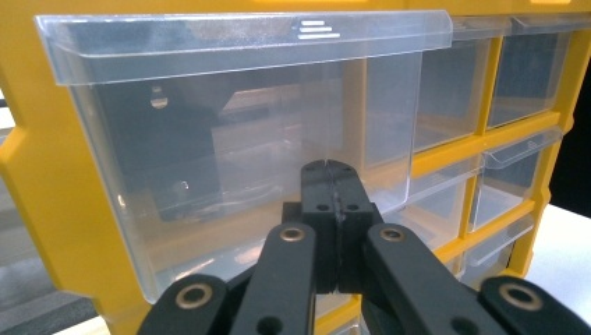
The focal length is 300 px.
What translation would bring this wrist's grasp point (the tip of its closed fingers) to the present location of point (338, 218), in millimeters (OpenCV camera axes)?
(2, 7, -28)

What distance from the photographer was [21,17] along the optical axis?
0.254ft

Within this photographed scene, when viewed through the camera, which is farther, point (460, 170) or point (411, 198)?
point (460, 170)

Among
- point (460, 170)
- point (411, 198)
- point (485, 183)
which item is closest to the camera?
point (411, 198)

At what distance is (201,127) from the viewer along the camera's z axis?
0.099 metres

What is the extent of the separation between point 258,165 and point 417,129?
118mm

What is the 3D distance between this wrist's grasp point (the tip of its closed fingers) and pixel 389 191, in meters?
0.084

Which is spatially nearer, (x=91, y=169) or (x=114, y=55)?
(x=114, y=55)

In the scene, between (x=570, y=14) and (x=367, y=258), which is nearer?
(x=367, y=258)

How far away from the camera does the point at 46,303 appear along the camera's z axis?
1205 millimetres

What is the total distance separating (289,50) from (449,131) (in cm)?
16.9

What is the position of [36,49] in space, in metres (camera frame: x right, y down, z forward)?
(-0.071, -0.032, 0.082)

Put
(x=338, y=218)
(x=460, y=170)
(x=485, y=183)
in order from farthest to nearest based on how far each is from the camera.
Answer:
1. (x=485, y=183)
2. (x=460, y=170)
3. (x=338, y=218)

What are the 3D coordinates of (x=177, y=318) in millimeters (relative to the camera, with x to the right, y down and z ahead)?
(-21, 26, 53)

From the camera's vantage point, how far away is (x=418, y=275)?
0.200 ft

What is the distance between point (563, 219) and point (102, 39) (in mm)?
628

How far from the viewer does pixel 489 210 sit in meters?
0.274

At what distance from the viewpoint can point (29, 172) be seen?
0.089 metres

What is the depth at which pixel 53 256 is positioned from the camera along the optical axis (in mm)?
98

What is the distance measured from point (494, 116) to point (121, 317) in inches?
10.51

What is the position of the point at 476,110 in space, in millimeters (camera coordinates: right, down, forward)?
(129, -41, 216)

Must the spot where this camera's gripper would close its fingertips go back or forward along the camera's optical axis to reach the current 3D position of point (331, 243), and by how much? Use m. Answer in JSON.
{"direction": "back", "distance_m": 0.027}

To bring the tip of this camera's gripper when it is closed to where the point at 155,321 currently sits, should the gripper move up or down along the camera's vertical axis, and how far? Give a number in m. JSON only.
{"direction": "down", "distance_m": 0.019}

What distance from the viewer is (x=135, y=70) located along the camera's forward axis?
0.215 ft

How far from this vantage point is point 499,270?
347 millimetres

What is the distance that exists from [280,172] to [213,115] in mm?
46
